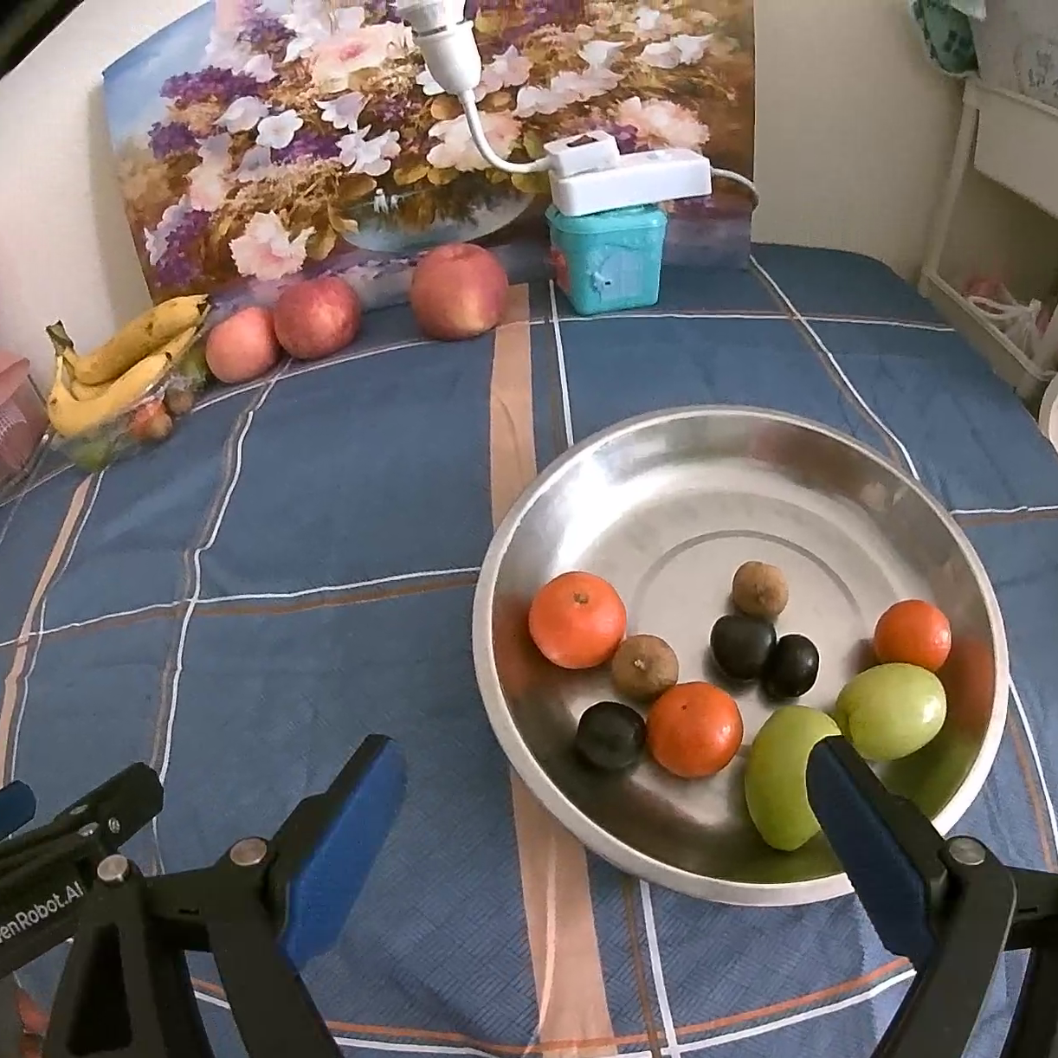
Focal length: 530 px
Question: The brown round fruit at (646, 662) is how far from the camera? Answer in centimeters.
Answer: 21.2 centimeters or so.

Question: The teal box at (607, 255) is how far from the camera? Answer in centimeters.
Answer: 34.9 centimeters or so.

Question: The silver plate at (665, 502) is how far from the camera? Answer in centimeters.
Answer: 28.1 centimeters or so.

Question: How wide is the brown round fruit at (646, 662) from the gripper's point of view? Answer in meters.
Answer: That'd be about 0.027 meters.

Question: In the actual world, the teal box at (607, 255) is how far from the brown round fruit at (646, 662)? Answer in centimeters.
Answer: Approximately 31.9 centimeters.

